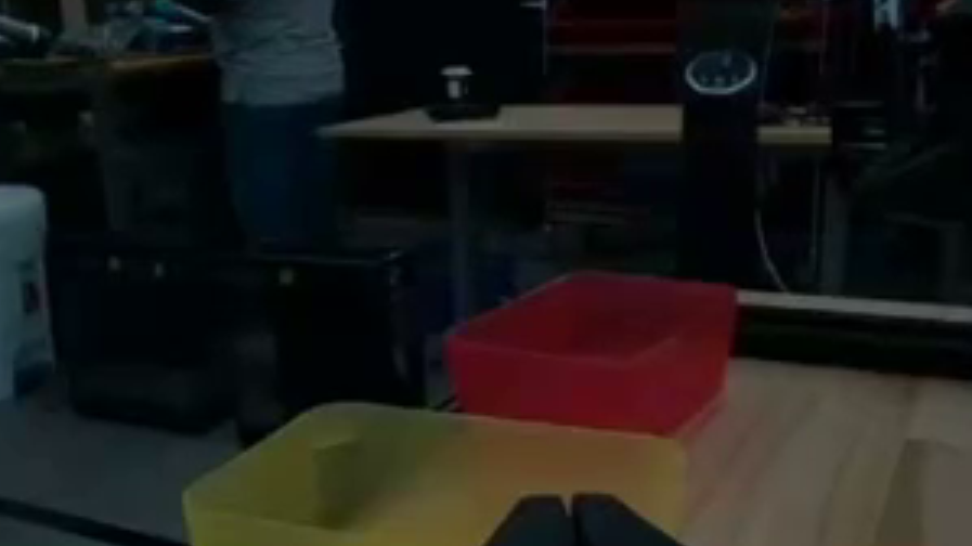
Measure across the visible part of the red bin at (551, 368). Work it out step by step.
Real size: about 17.9 cm
Opposite edges: (450, 335), (725, 363)
Size in pixels = sqrt((725 - 450)^2 + (363 - 335)^2) = 276 px
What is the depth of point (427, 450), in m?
0.489
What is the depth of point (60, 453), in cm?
276.1
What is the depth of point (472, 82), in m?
3.681
